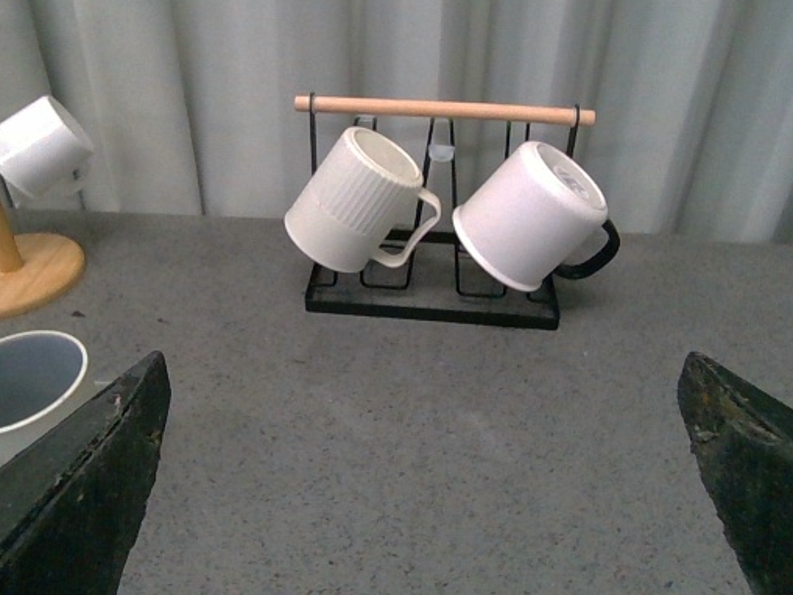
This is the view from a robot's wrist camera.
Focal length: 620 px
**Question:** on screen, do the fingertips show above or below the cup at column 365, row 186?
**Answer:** Below.

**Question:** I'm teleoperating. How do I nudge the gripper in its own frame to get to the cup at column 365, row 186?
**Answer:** 0.006 metres to the left, 0.139 metres down and 0.351 metres forward.

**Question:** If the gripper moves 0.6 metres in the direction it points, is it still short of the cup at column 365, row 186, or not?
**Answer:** No.

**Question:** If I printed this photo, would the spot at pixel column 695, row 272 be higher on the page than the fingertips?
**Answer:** Yes.

